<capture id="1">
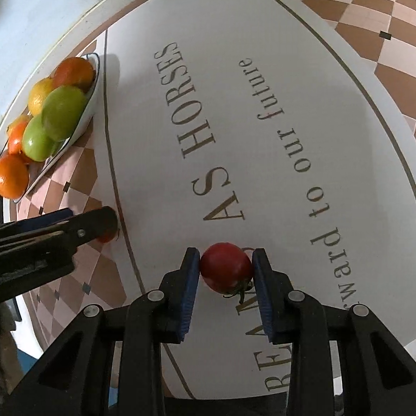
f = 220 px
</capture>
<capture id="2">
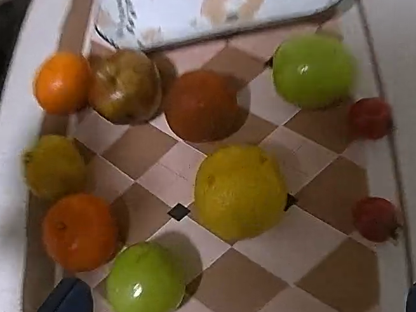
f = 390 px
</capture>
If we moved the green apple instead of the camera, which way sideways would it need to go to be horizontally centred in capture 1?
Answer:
right
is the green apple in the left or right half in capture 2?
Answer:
right
